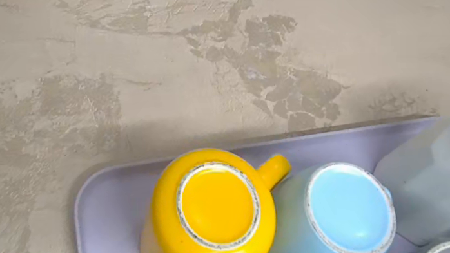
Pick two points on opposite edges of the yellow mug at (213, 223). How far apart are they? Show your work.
Physical span ≈ 7.6 cm
Edge pixels: (150, 209), (273, 238)
Span in the image = √((273 - 150)² + (238 - 209)²) = 126 px
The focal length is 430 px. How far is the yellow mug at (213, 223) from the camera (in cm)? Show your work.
Distance from the camera = focal length · physical span / span in the image = 430 · 7.6 / 126 = 25.9 cm
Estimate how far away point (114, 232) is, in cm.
34.4
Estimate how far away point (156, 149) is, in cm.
38.7
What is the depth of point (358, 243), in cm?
25.8
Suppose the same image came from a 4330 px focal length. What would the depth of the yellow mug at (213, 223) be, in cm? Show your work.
Distance from the camera = focal length · physical span / span in the image = 4330 · 7.6 / 126 = 261.2 cm
